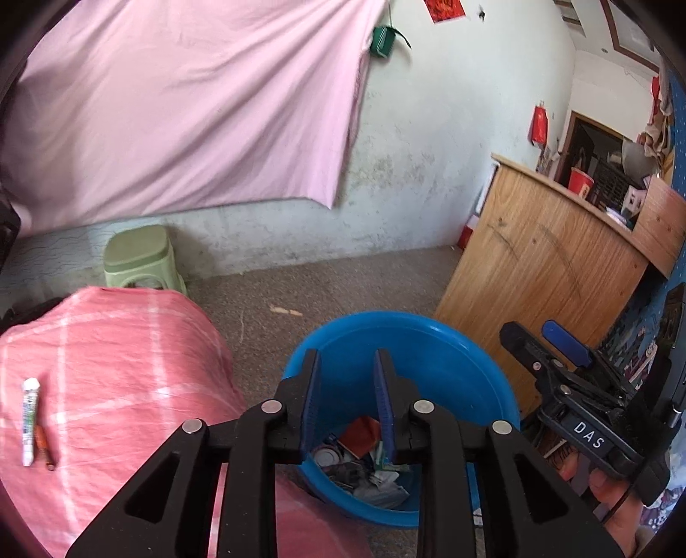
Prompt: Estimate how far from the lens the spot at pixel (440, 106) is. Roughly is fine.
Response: 42 in

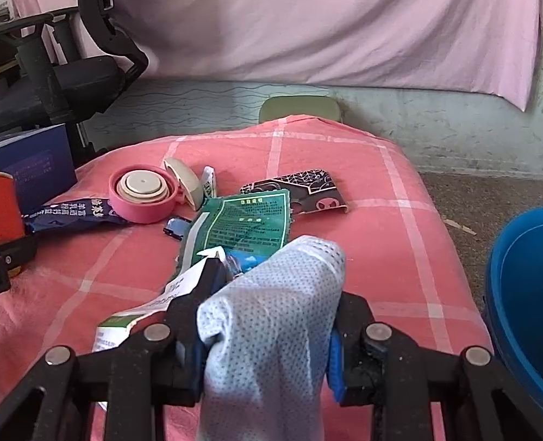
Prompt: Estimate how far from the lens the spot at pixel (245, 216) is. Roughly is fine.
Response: 8 in

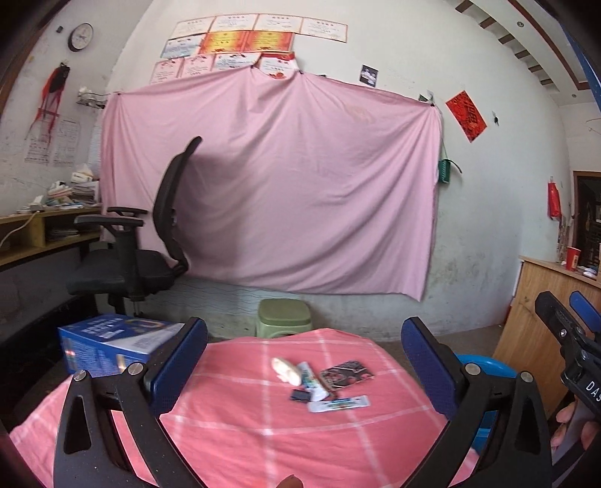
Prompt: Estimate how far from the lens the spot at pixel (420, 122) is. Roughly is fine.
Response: 40 in

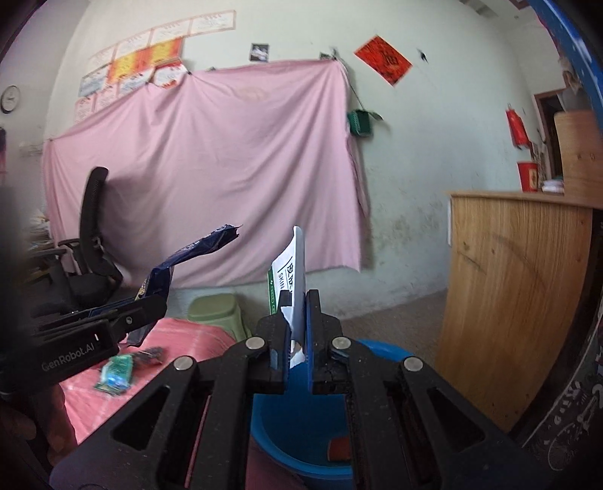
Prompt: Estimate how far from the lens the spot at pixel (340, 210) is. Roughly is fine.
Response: 44 in

